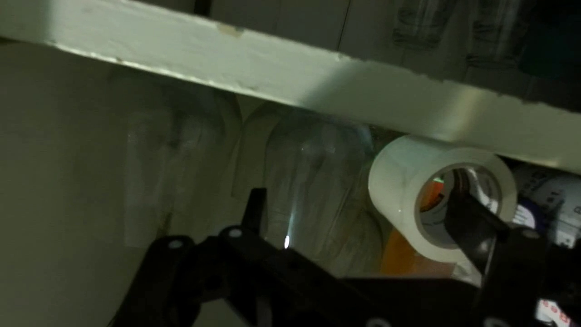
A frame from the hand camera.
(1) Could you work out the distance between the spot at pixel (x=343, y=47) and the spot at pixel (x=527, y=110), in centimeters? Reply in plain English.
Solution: Around 29.6 cm.
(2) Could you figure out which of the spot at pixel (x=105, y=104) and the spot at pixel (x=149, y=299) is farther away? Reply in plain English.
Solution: The spot at pixel (x=105, y=104) is the more distant one.
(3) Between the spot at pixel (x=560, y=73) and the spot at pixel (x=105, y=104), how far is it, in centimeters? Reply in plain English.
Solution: It comes to 48.4 cm.
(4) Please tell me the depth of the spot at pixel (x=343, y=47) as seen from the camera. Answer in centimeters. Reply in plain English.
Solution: 39.1 cm, roughly.
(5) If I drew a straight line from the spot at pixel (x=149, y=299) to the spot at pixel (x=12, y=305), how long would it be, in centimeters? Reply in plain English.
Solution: About 13.1 cm.
